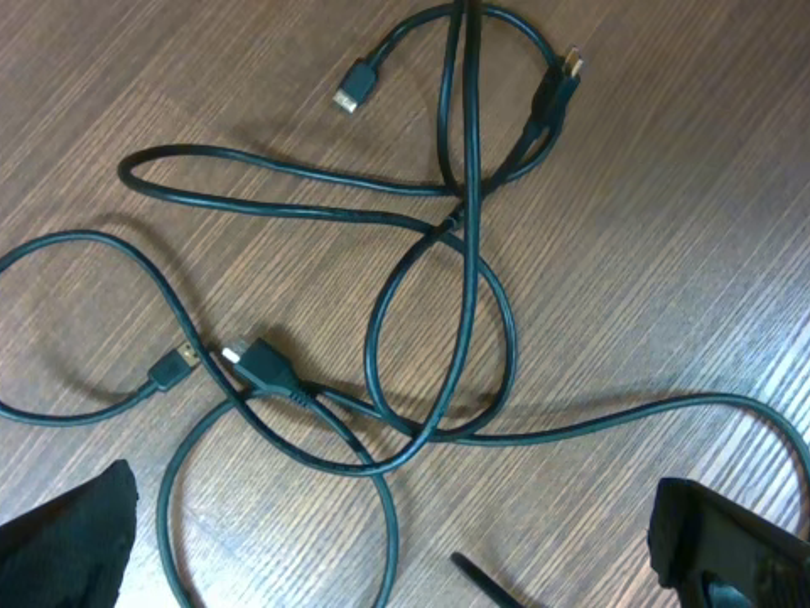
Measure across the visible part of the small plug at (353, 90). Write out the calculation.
Actual span ~ 2.6 cm
Opposite edges: (342, 107), (369, 66)
Apparent span = sqrt((369 - 342)**2 + (107 - 66)**2) = 49 px
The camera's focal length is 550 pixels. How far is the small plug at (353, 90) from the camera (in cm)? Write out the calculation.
Depth = focal length * actual span / apparent span = 550 * 2.6 / 49 = 29.2 cm
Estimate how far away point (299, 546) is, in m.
0.280
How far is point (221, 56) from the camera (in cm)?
31.8
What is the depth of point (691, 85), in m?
0.299
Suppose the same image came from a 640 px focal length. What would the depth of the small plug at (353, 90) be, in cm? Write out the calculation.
Depth = focal length * actual span / apparent span = 640 * 2.6 / 49 = 34.0 cm
